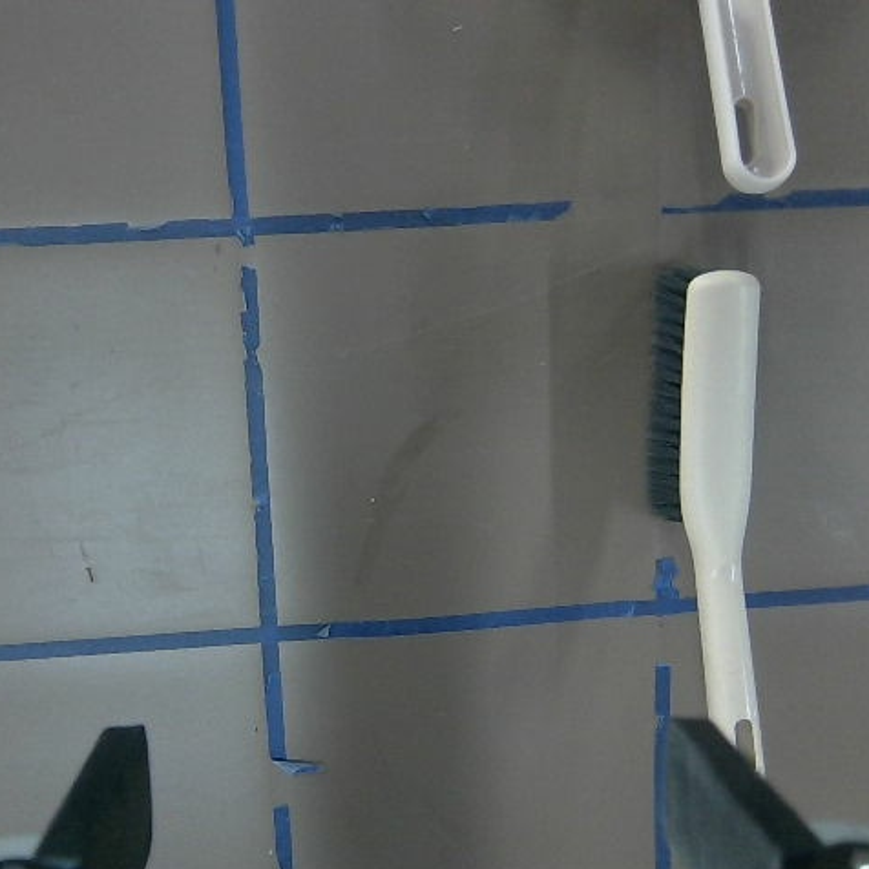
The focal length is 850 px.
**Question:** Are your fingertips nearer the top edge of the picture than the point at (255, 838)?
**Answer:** yes

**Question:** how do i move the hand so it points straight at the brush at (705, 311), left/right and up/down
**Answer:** right by 17.7 centimetres / up by 9.3 centimetres

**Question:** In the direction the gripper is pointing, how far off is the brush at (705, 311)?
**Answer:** 29.3 centimetres

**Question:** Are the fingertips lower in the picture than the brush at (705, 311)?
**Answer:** yes

